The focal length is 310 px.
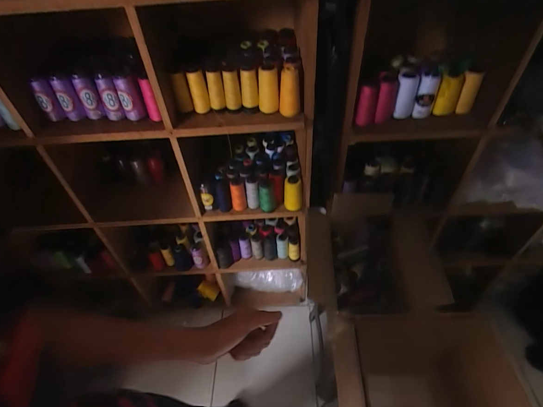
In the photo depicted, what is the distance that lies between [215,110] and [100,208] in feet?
1.637

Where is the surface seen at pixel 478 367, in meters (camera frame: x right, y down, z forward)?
(0.500, 0.396, 0.775)

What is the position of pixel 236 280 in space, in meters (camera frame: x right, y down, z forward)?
(-0.158, 0.338, 1.386)

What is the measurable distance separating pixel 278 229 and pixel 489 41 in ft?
2.659

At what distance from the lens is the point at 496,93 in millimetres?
720

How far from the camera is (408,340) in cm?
82.1

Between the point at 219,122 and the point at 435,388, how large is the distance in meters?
0.836

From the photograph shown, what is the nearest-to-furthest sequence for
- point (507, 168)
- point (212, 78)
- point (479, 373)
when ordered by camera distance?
point (212, 78) → point (479, 373) → point (507, 168)

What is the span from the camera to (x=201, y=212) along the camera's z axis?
0.970m

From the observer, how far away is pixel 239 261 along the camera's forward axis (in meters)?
1.207

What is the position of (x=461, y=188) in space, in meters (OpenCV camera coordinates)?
(0.547, -0.043, 0.907)

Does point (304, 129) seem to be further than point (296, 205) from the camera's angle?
No

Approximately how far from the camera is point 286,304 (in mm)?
1456

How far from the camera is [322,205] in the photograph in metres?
1.036

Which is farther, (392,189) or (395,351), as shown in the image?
(392,189)

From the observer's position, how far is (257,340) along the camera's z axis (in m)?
0.438

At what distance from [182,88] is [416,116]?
0.589 metres

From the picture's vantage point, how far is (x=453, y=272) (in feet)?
4.122

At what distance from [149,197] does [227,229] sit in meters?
0.302

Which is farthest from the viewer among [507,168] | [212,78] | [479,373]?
[507,168]

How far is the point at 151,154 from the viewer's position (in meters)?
0.991

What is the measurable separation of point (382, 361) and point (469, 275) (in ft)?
2.189

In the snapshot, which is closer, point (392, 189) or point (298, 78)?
point (298, 78)
